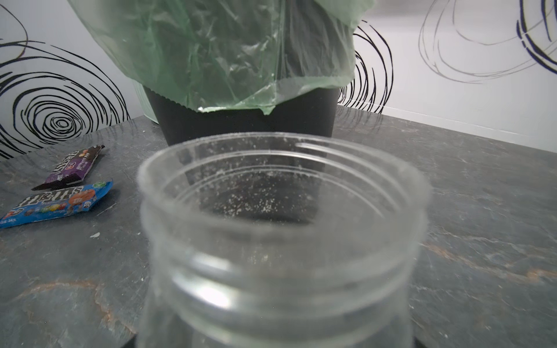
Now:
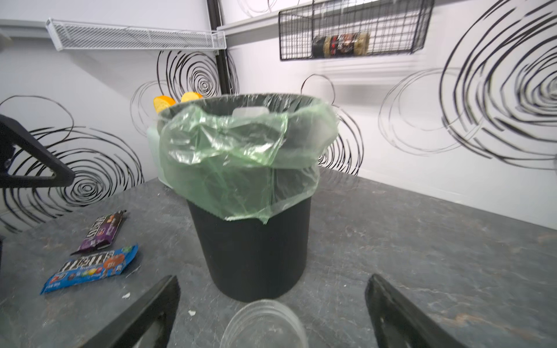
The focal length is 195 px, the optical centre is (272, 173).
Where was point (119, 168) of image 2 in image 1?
[98, 103]
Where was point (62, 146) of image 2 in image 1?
[18, 66]
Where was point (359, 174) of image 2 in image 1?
[384, 112]
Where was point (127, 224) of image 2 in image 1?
[105, 161]
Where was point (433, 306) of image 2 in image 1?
[493, 258]
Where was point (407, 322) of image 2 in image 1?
on the gripper
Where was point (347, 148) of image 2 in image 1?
[371, 81]
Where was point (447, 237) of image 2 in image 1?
[503, 179]
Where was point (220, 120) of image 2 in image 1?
out of view
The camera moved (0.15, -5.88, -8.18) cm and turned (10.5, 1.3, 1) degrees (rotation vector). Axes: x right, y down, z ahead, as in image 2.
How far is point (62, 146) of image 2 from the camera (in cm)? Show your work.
In image 1: (18, 66)
Lens distortion: small, but non-square pixels can throw off triangulation
Depth by eye: about 51.8 cm
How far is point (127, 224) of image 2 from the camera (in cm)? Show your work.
In image 1: (105, 161)
Lens distortion: small
With the camera's turn undone = (105, 161) rotated by (-10.5, -1.3, -1) degrees = (96, 200)
Shift in x = 96 - 127 = -31 px
Pixels from centre = 96 - 272 = -176 px
Depth = (focal length * move right - pixels from centre * move ahead) / shift = (195 * 0.15 - (-176) * (-8.18)) / (-31) = (29.25 - 1439.68) / (-31) = -1410.43 / (-31) = 45.5 cm
